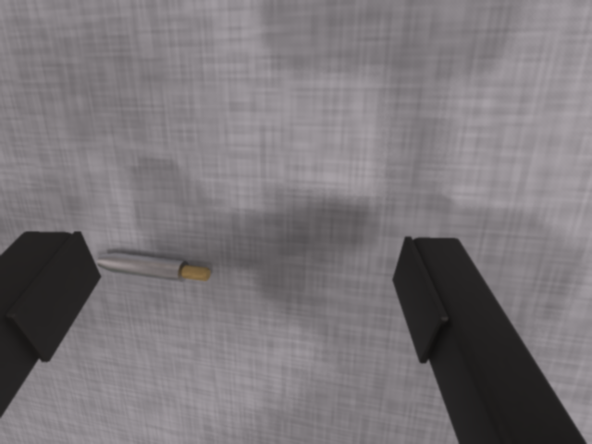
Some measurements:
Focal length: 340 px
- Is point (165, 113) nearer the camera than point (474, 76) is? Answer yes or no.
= No.
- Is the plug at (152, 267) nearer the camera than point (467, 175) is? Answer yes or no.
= No.
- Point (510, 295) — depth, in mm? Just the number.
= 116
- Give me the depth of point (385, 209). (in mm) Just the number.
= 116
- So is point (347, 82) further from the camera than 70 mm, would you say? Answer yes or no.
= Yes.
